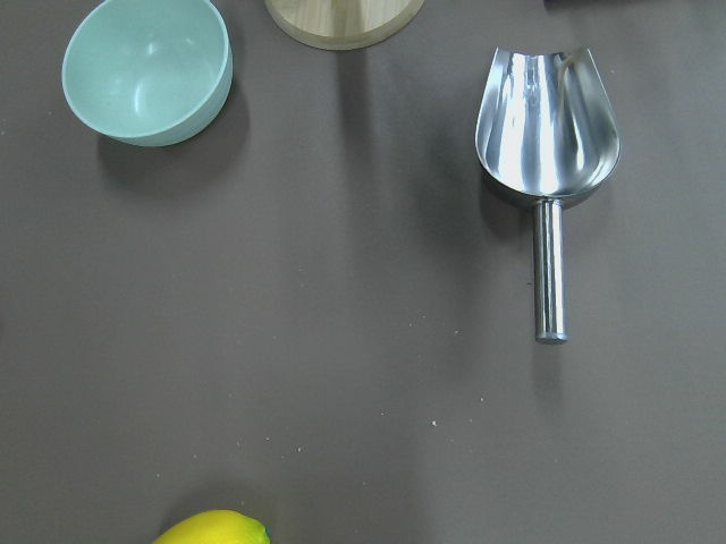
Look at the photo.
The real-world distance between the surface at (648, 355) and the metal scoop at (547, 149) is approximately 0.16 m.
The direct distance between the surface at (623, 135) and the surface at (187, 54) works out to 0.36 m.
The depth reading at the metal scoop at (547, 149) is 0.38 m.
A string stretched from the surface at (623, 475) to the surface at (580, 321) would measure 0.10 m.
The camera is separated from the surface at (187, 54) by 0.45 m.
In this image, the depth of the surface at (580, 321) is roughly 0.37 m.
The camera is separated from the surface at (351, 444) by 0.37 m.
